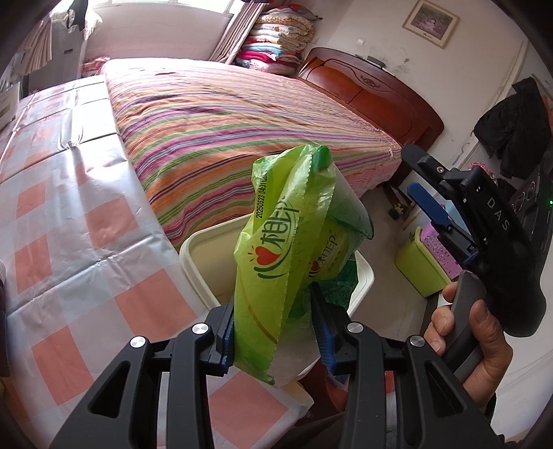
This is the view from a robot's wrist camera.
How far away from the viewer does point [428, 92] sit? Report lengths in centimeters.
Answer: Maybe 126.5 centimeters.
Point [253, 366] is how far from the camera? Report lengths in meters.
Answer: The depth is 0.083 meters.
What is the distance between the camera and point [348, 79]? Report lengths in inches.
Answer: Close to 65.9 inches.
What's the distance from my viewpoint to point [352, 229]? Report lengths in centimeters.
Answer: 10.7 centimeters from the camera.
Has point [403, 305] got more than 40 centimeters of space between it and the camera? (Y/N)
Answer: Y
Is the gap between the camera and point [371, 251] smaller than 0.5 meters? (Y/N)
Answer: N
